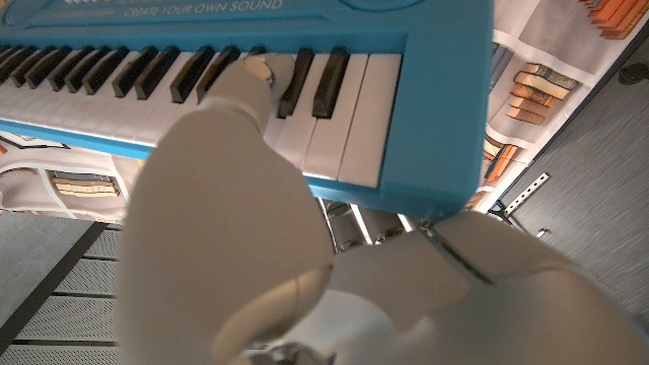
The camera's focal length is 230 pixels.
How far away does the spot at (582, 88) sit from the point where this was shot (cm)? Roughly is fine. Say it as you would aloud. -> Fifty centimetres
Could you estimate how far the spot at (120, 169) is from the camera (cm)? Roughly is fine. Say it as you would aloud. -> Sixty-two centimetres
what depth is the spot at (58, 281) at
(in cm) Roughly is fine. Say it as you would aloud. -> One hundred nineteen centimetres
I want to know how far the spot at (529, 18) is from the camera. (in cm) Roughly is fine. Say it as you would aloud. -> Forty-four centimetres
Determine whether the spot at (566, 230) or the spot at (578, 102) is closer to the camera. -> The spot at (578, 102)
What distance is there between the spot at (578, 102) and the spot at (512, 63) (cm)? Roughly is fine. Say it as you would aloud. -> Twenty centimetres
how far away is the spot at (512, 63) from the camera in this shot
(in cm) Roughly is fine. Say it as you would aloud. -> Forty-eight centimetres
